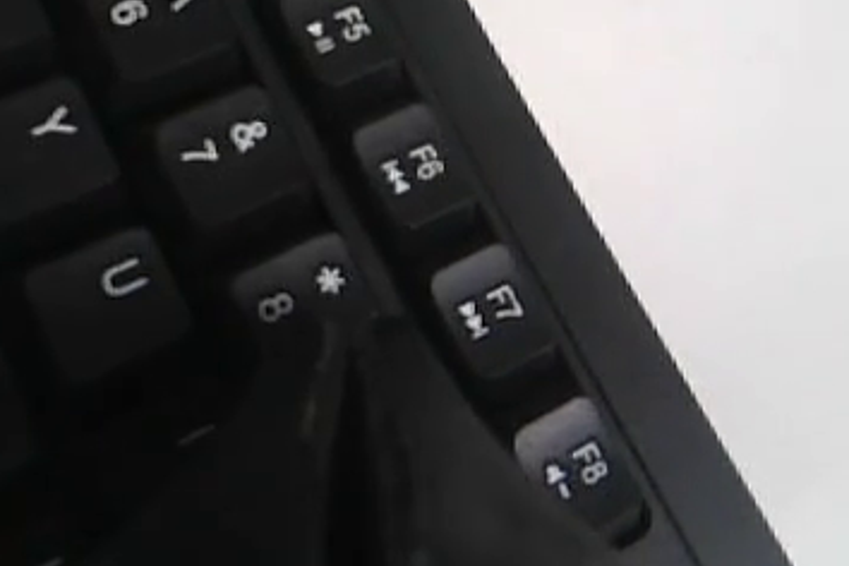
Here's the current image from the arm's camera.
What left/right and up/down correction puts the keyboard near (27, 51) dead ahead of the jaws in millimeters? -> 35 millimetres to the left; 36 millimetres up
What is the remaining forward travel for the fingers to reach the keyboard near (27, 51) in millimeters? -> ~27 millimetres
